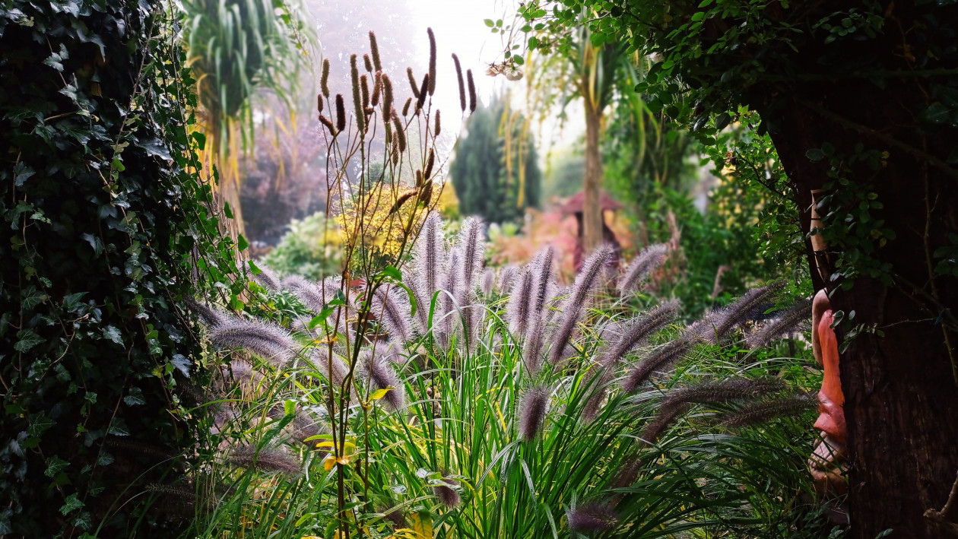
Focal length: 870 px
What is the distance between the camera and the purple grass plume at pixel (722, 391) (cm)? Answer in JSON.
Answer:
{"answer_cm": 104.2}
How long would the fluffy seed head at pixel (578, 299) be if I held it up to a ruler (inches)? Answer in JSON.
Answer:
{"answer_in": 6.8}
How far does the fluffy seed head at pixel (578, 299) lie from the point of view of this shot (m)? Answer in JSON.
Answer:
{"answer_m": 1.175}
